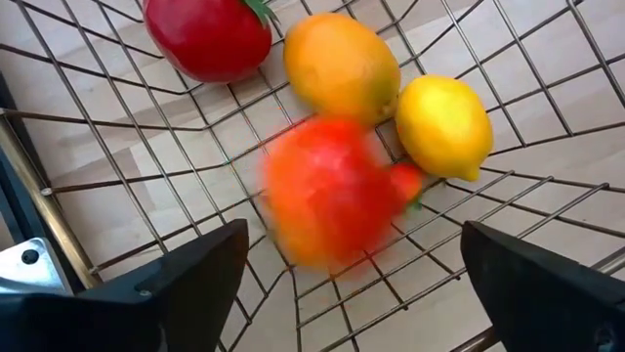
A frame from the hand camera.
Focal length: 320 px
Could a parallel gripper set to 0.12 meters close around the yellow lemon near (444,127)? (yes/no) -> yes
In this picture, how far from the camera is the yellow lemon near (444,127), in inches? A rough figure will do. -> 7 inches
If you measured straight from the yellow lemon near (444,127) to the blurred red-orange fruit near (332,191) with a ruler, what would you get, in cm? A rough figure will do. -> 8 centimeters
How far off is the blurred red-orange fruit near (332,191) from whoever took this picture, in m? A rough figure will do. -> 0.15 meters
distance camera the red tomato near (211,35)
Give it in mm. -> 164 millimeters
